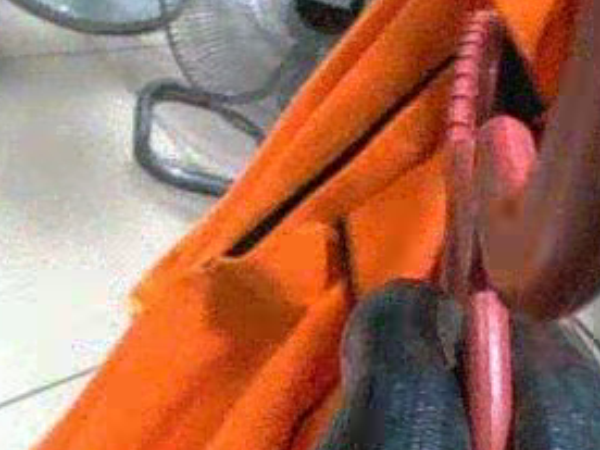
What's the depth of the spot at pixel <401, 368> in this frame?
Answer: Its depth is about 6.8 cm.
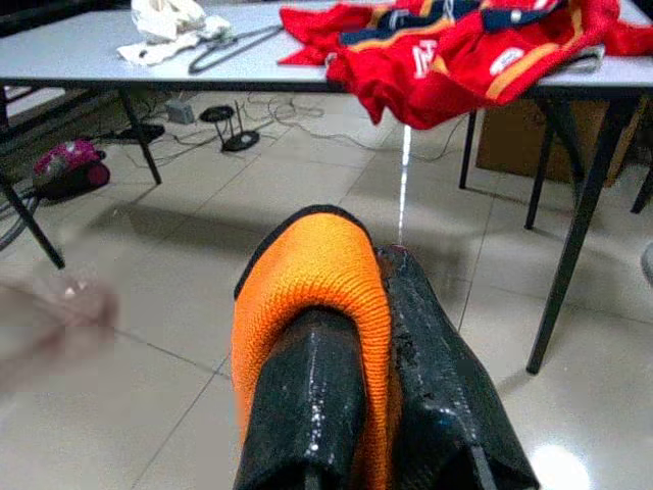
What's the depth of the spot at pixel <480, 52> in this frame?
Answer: Its depth is about 58.8 cm.
